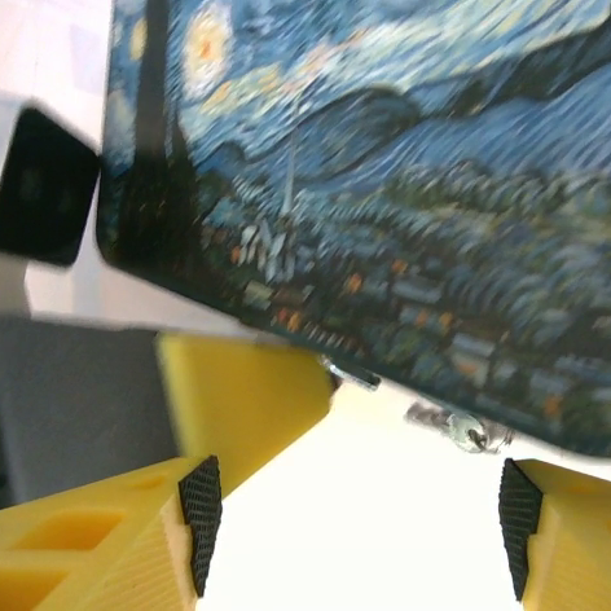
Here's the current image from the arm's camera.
finger-to-dark-blue box @ <460, 184> gap (m): 0.057
